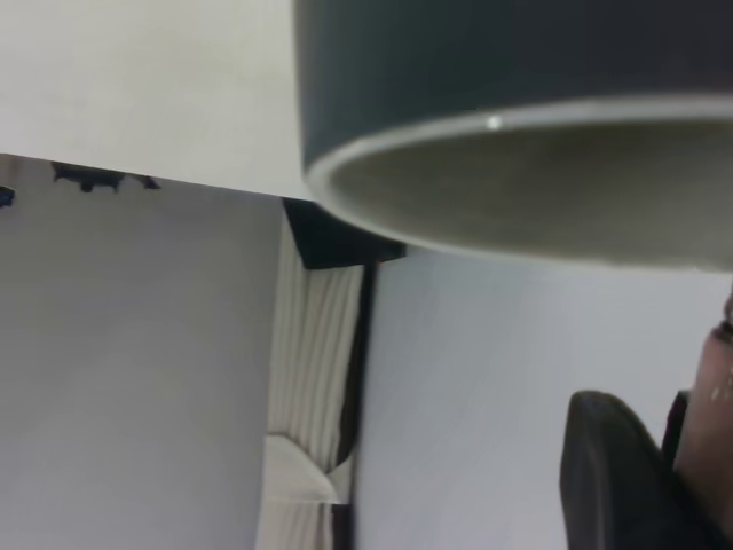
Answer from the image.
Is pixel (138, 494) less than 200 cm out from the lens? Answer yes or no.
Yes.
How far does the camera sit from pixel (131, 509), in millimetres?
1406 mm.
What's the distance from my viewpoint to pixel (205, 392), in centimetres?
145.8 cm.
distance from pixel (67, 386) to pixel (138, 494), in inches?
10.1 in.
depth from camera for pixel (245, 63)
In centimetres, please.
34.7 cm.
